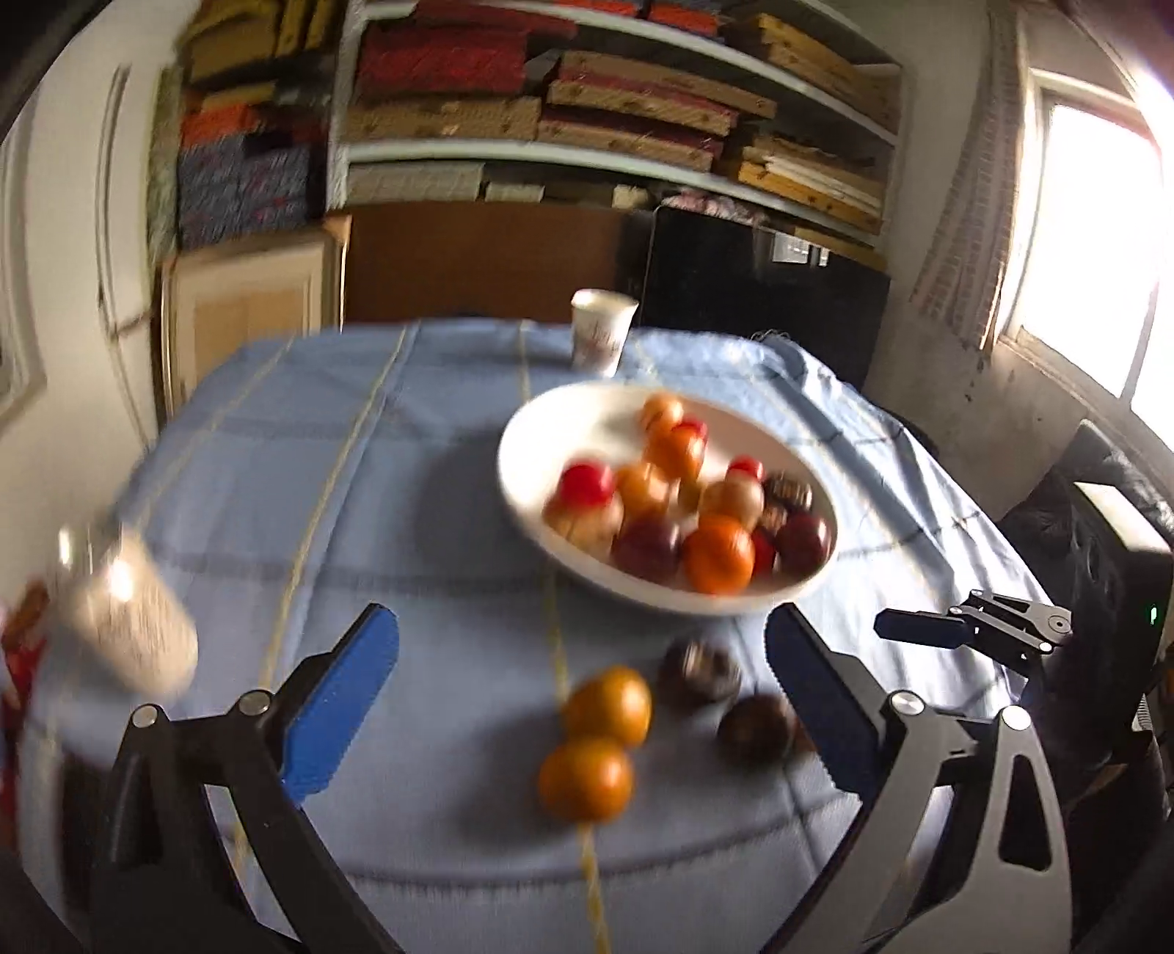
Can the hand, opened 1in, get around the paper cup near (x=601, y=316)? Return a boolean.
False
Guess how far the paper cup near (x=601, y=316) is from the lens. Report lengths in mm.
About 456mm.
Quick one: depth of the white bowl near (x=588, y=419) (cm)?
About 38.2cm.
